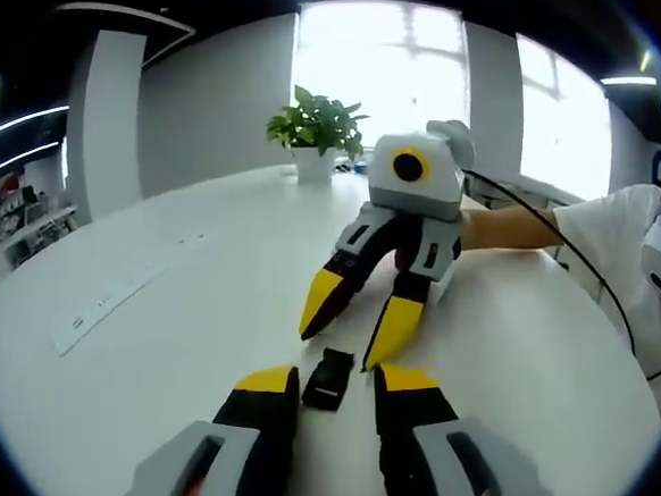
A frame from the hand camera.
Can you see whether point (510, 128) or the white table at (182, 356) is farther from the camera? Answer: point (510, 128)
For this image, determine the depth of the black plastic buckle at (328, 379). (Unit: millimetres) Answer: 119 mm
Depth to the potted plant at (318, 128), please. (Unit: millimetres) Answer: 776 mm
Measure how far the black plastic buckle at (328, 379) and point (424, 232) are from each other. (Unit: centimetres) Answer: 13 cm
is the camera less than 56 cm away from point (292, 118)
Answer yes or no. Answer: no
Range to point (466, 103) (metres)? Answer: 1.80 m
